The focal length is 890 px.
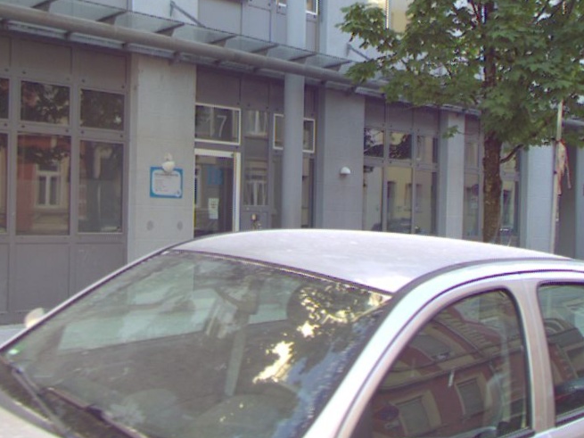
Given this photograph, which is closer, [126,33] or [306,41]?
[126,33]

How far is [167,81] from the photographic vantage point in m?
12.2

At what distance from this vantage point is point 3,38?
10403mm

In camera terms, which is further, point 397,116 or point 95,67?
point 397,116

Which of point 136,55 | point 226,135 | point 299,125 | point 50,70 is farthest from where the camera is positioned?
point 226,135

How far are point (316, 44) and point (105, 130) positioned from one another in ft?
15.4

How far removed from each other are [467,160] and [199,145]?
23.4ft

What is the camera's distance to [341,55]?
15.2m

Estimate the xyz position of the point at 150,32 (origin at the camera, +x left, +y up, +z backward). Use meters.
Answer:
(1.71, 2.15, -10.50)

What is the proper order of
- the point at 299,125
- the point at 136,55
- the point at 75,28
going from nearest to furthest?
the point at 75,28 → the point at 136,55 → the point at 299,125

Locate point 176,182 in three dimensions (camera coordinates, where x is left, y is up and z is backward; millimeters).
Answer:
(1647, 499, -12323)

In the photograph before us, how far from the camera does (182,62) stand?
12392 millimetres

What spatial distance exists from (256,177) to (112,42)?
6003 millimetres

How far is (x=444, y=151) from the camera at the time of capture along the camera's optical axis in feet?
58.6

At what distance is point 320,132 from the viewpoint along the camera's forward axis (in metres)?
14.9

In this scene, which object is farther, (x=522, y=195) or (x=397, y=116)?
(x=522, y=195)

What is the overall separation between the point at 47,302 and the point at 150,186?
8857mm

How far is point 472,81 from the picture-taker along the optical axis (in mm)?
11024

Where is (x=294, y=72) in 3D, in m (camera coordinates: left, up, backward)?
(-0.01, 2.08, -13.25)

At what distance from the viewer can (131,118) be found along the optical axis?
11.9 meters

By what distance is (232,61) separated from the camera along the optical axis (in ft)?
42.6

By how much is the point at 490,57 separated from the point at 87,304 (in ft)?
25.3

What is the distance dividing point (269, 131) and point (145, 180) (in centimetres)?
284
